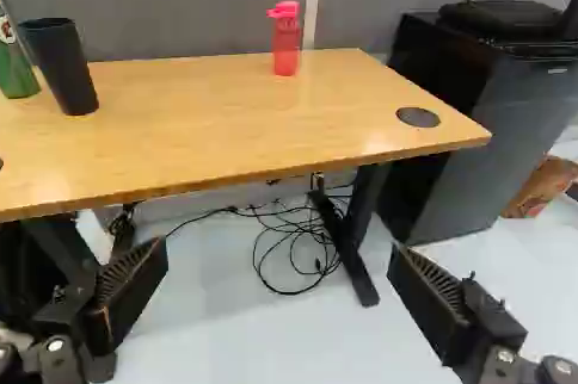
How wide does the black cup near (53,38) measure?
Answer:
8.1 cm or so.
